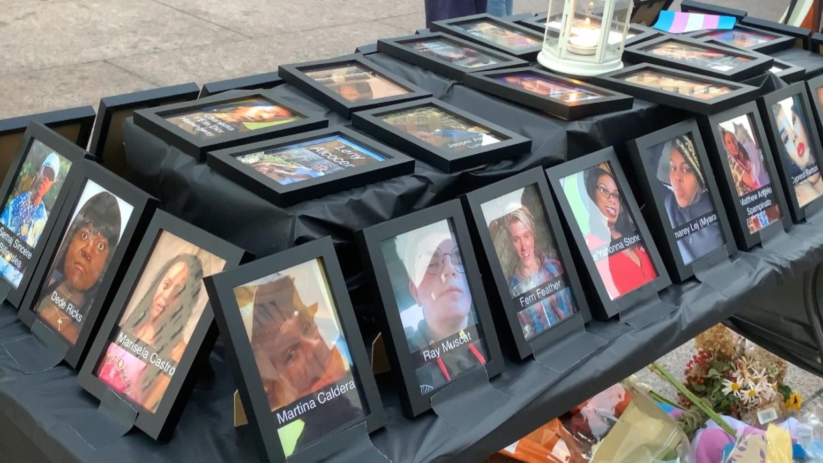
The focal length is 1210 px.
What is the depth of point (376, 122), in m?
1.251
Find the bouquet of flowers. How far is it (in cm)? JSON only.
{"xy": [739, 379], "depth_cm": 165.5}
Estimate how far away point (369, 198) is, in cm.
113.9
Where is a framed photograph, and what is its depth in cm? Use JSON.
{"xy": [159, 325], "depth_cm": 105.0}
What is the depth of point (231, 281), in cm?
99.1
